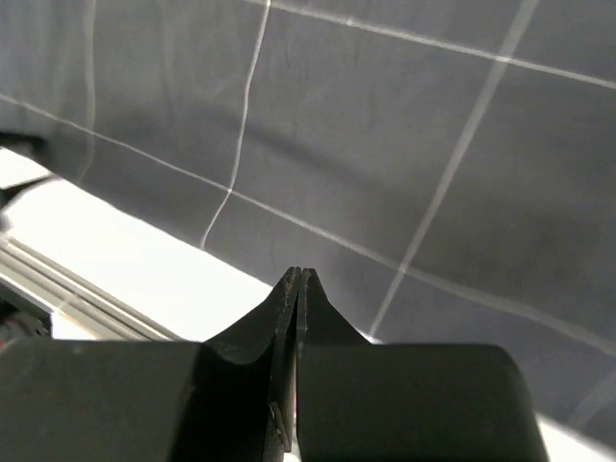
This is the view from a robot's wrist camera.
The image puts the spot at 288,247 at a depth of 20.0 cm.
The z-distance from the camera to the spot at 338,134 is 16.8 cm.
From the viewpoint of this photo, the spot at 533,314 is 16.2 cm away.
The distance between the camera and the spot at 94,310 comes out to 28.9 cm.
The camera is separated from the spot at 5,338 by 34.7 cm.
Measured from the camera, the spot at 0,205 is 19.9 cm away.
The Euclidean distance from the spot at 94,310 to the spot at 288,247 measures 18.7 cm.
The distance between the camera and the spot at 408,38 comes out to 14.5 cm.
